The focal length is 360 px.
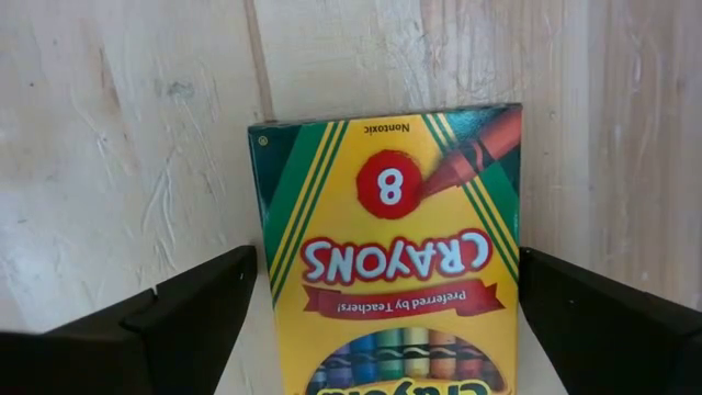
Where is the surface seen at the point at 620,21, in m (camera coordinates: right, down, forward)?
(0.067, -0.044, 0.088)

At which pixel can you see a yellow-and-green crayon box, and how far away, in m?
[391,252], 0.093 m

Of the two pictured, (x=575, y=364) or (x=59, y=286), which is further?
(x=59, y=286)

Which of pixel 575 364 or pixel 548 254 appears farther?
pixel 548 254

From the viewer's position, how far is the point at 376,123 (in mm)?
87

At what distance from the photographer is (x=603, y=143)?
3.76 inches

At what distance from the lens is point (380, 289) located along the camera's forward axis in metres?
0.095

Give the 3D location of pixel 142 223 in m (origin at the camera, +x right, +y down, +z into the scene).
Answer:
(-0.062, 0.007, 0.105)

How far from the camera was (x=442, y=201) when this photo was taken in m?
0.091

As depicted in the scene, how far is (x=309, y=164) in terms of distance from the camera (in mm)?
89

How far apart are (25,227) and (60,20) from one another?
6.1 centimetres

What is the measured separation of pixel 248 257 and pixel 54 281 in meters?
0.065

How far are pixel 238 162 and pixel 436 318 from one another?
70 mm

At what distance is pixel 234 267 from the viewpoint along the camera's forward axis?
0.090 meters

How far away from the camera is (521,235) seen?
0.102 meters

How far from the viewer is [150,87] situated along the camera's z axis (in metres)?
0.095

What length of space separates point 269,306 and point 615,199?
106mm
